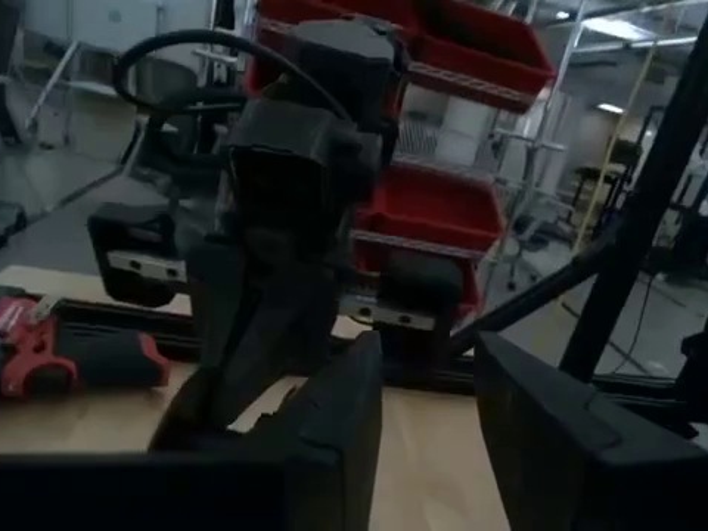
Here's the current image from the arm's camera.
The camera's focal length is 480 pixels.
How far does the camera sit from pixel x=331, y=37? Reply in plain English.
About 10.1 inches.

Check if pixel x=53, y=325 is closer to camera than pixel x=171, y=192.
Yes

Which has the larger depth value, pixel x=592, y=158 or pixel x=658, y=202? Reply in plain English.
Pixel x=592, y=158, it's more distant.

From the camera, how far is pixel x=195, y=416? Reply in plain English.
The depth is 7.3 inches.

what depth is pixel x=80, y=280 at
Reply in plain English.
Close to 25.9 inches.

